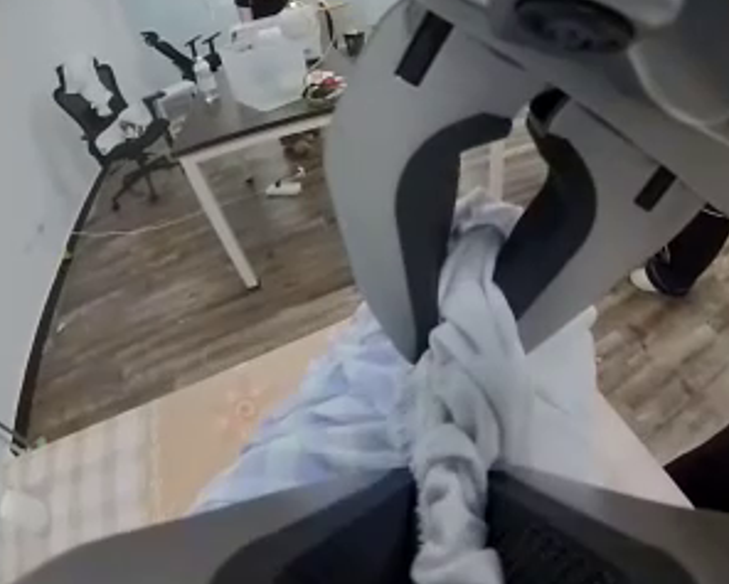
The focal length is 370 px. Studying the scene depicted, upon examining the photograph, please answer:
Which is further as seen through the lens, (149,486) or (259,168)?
(259,168)

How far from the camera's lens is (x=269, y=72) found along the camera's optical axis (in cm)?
123.7

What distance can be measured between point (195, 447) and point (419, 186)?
1.746ft

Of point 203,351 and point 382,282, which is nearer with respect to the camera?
point 382,282

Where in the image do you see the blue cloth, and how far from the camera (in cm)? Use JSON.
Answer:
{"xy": [454, 405], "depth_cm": 10.4}

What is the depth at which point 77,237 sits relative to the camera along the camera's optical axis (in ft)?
7.834

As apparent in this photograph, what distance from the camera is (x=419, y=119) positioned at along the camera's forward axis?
70 mm

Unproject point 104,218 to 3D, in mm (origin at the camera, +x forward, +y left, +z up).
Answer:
(2481, 1914, 530)

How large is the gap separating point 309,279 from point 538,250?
5.291ft

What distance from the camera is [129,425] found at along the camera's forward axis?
52.6cm

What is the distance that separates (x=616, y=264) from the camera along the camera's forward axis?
0.251ft

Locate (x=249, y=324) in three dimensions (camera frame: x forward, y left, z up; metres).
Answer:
(1.571, 0.489, -0.135)

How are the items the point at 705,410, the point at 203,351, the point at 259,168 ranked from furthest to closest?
the point at 259,168
the point at 203,351
the point at 705,410

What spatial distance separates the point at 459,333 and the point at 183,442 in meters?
0.523

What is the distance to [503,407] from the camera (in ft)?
0.332

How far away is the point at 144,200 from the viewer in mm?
2501

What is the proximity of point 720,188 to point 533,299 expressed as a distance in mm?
52

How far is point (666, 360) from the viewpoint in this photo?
1.082 metres
